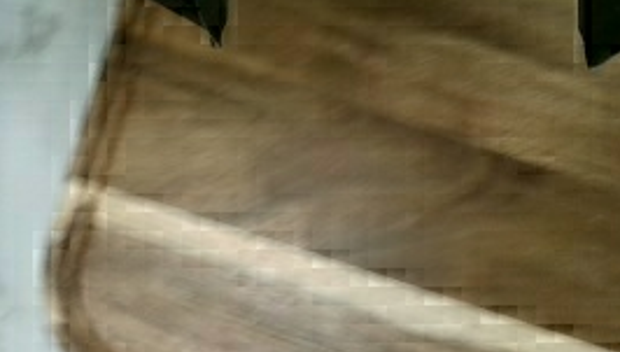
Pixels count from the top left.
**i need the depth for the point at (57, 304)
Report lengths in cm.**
It's 30.7 centimeters away.

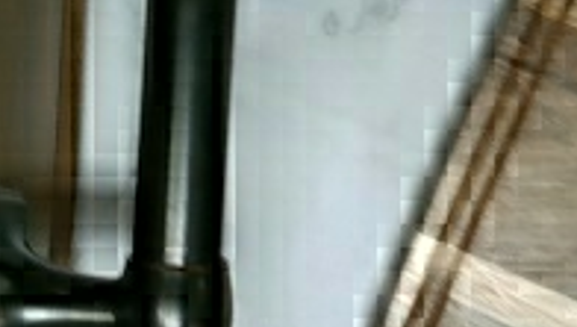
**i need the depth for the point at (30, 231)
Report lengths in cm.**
It's 24.8 centimeters away.

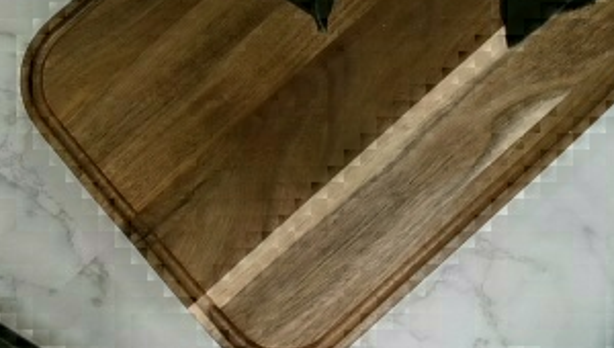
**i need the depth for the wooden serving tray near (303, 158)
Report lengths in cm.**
It's 43.4 centimeters away.

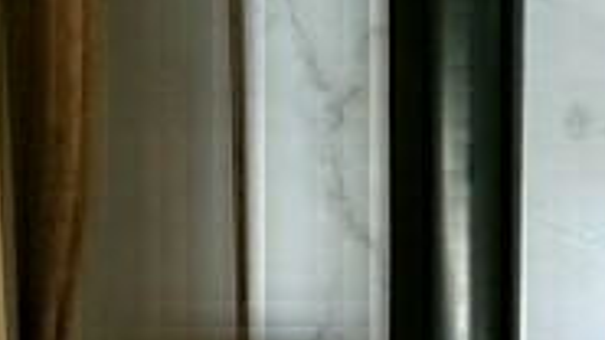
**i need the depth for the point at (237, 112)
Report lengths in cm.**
It's 23.5 centimeters away.

